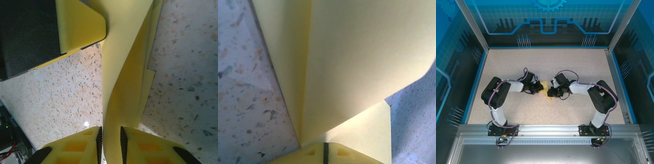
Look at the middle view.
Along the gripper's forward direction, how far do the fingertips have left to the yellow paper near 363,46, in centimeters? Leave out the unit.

1.1

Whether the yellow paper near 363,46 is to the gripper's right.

yes

